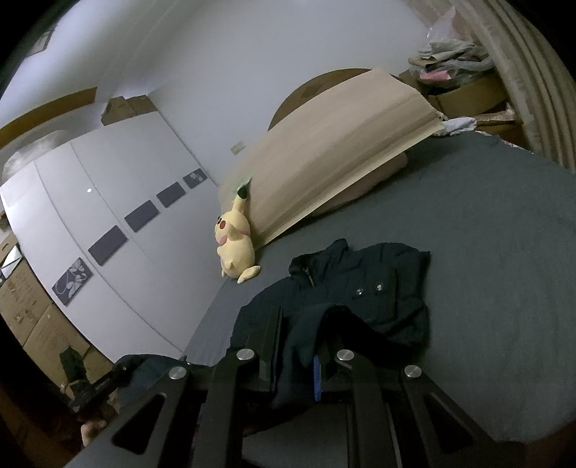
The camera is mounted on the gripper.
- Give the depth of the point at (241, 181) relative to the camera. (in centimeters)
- The camera is 106.3 centimeters from the point at (241, 181).
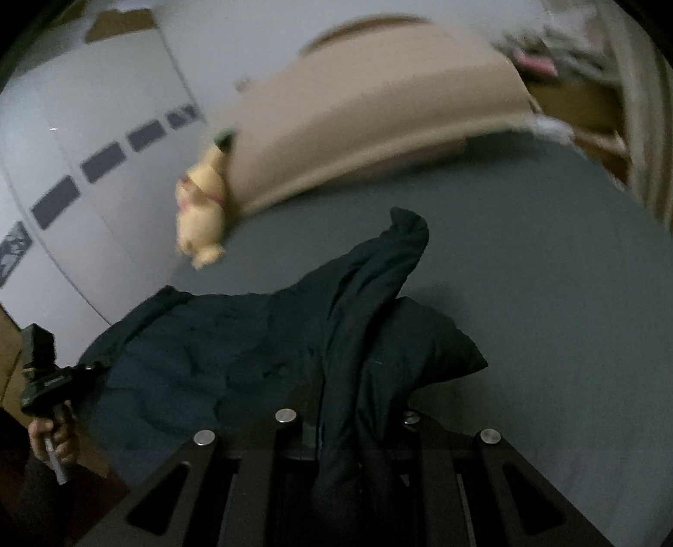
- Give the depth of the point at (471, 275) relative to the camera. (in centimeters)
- The camera is 33.8 centimeters from the point at (471, 275).
